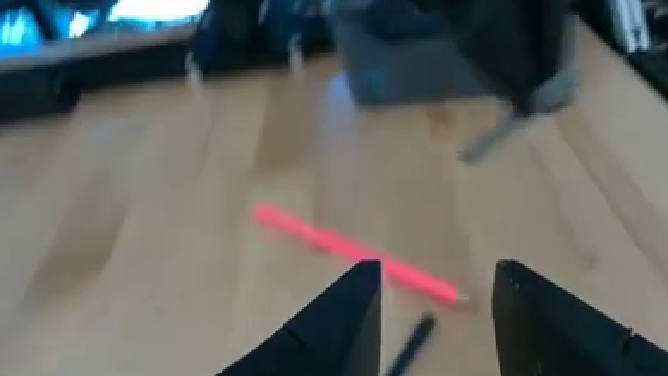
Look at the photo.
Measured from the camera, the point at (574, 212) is 33.6 centimetres away.
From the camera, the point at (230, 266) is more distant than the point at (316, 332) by 28.4 centimetres.
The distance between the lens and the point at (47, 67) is 59.1 centimetres.
